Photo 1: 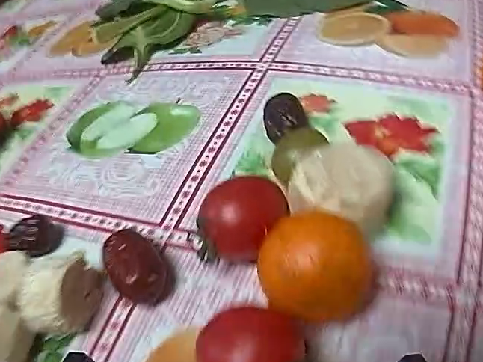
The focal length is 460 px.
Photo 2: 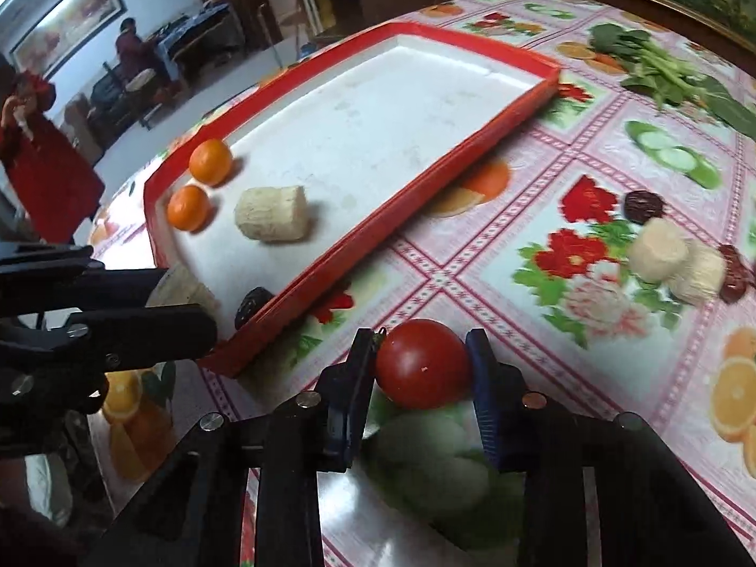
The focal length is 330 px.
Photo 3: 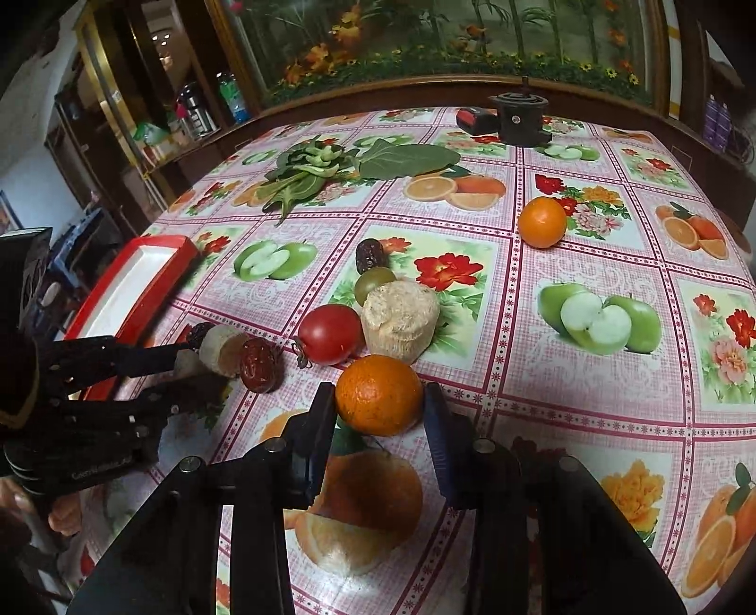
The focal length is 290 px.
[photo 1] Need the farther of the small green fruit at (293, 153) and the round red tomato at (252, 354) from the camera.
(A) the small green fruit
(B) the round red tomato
A

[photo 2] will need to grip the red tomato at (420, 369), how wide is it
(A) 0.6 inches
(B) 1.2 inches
B

